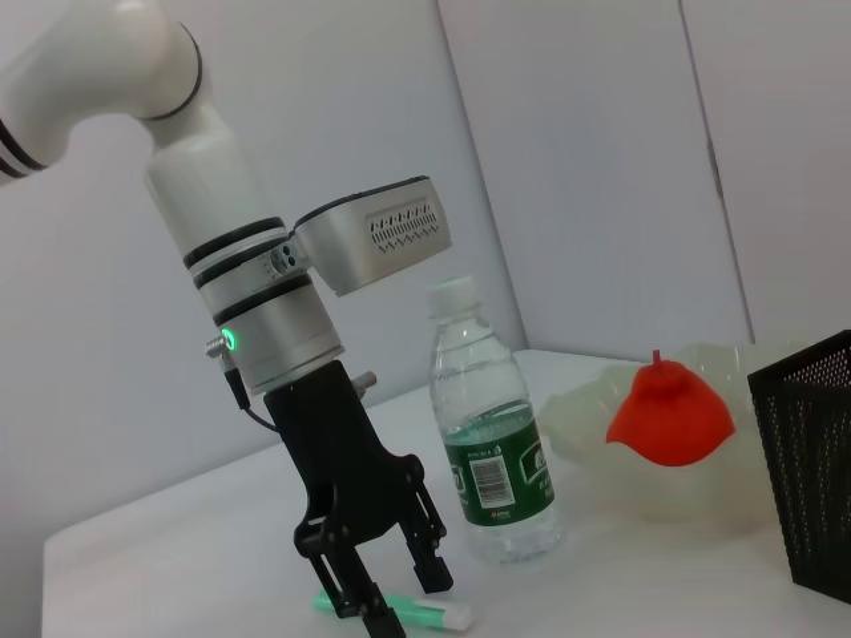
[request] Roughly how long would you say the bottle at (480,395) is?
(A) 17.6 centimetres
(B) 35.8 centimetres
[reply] A
